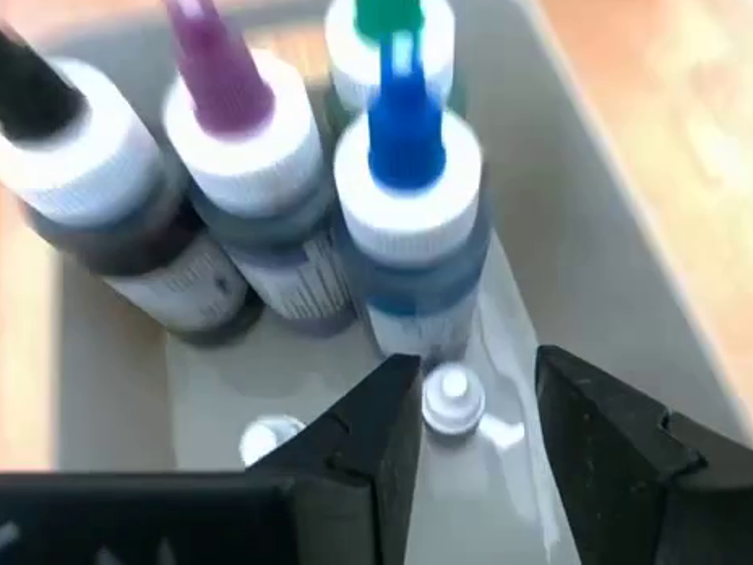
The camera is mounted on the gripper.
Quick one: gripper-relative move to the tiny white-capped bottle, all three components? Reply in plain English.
Head 0.006 metres to the left, 0.018 metres down and 0.014 metres forward.

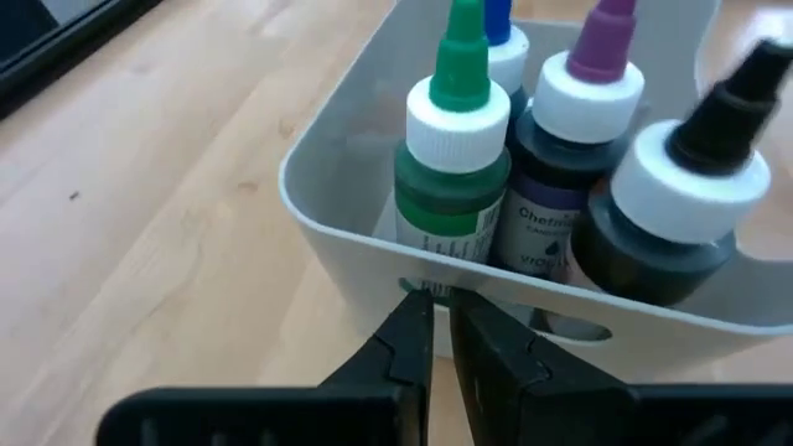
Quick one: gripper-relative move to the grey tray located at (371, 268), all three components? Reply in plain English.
Head 0.018 metres to the left, 0.008 metres up and 0.001 metres forward.

